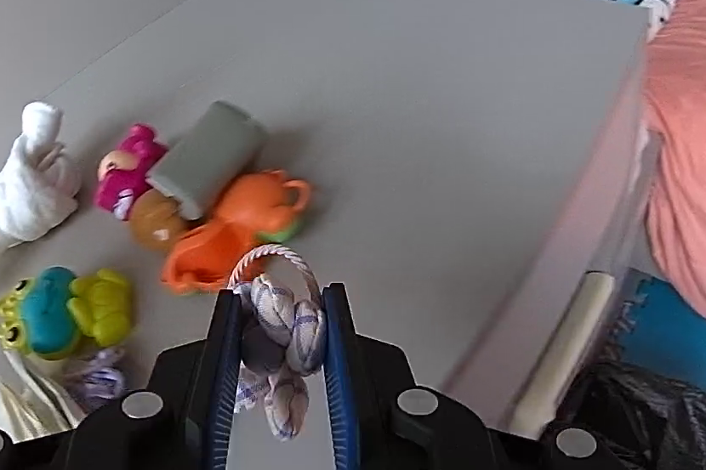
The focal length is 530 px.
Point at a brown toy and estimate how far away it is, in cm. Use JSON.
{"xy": [157, 224], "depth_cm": 26.0}
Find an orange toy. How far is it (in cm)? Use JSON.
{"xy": [261, 205], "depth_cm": 24.1}
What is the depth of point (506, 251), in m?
0.211
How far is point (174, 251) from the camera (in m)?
0.246
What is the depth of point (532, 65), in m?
0.300
